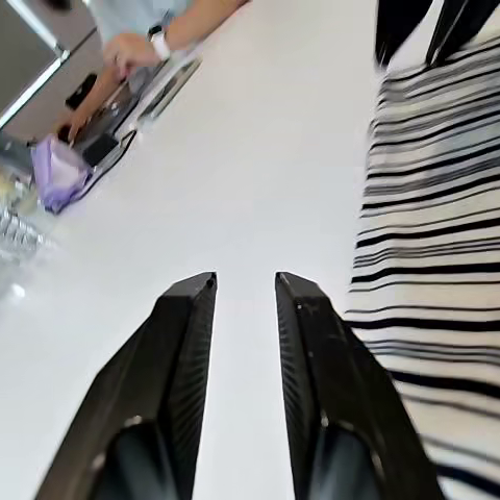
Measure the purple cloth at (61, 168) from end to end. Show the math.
Real span ≈ 11.2 cm
Edge pixels: (36, 189), (78, 154)
Apparent span = √((78 − 36)² + (189 − 154)²) = 55 px
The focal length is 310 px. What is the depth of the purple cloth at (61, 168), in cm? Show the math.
Depth = focal length × real span / apparent span = 310 × 11.2 / 55 = 63.1 cm
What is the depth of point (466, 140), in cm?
18.4
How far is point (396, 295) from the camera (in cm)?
15.4
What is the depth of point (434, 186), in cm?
17.8
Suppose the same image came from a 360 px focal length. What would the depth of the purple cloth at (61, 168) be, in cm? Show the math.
Depth = focal length × real span / apparent span = 360 × 11.2 / 55 = 73.3 cm
